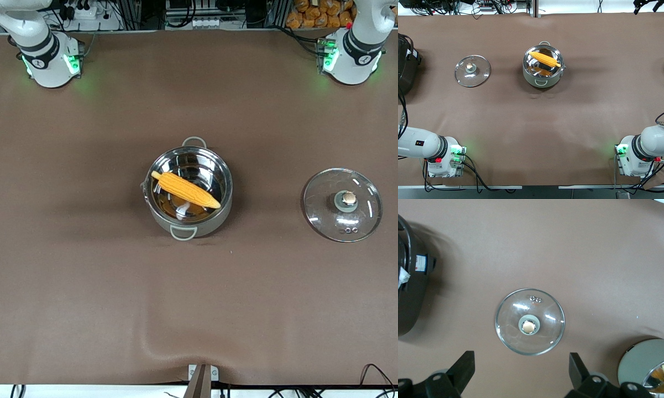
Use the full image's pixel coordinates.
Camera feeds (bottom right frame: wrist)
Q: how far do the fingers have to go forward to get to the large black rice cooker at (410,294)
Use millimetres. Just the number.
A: 288
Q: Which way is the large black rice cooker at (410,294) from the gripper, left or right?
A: left
